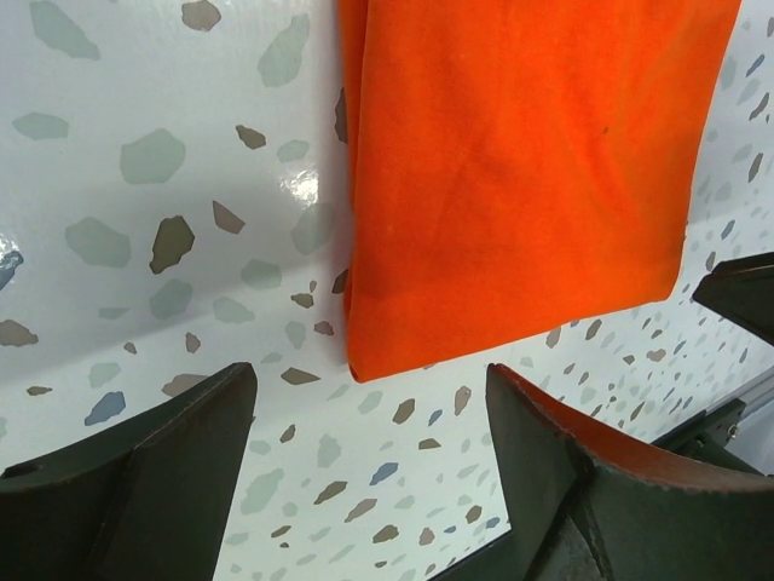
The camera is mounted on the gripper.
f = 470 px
(1) camera to the orange cloth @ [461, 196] distance pls
I need it in mm. Just the number.
Solution: 188
(2) How far apart sideways are the gripper tips and the orange cloth, and in what direction in mm? Just the number. Count right as positive.
Solution: 35
